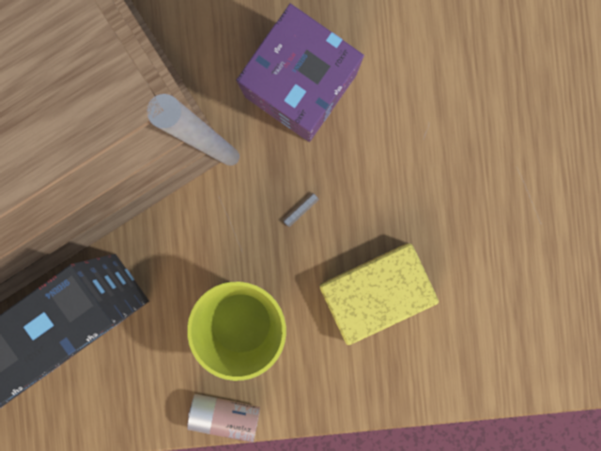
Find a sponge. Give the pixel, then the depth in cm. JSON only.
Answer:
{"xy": [378, 293], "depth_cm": 133.2}

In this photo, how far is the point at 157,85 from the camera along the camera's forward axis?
931 millimetres

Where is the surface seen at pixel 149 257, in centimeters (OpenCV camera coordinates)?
(-13.9, 3.0, 136.8)

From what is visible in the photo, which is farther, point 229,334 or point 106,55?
point 229,334

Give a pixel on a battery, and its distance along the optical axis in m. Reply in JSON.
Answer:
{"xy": [223, 418], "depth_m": 1.336}

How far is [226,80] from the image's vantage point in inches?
53.76

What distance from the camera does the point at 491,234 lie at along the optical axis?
136.6cm

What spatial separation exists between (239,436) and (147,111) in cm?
66.8

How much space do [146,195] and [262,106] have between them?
5.50 inches

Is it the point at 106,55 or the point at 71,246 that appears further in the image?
the point at 71,246

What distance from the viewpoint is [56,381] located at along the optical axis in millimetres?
1369

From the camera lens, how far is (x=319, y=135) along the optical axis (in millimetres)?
1366

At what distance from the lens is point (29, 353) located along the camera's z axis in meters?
1.104

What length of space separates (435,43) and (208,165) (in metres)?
0.236

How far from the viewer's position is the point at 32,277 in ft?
4.445

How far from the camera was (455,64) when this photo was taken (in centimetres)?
136.5

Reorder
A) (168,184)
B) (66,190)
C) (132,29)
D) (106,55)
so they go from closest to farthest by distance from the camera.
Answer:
(106,55) → (66,190) → (132,29) → (168,184)

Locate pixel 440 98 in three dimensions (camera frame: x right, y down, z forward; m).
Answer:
(0.129, -0.117, 1.365)

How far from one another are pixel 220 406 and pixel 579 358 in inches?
13.10
